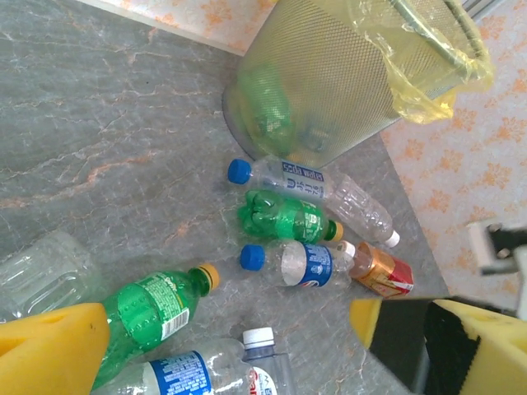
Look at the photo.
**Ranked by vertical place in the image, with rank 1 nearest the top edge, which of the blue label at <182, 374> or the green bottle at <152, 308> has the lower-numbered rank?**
The green bottle

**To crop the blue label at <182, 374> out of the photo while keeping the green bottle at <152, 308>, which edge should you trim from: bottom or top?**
Bottom

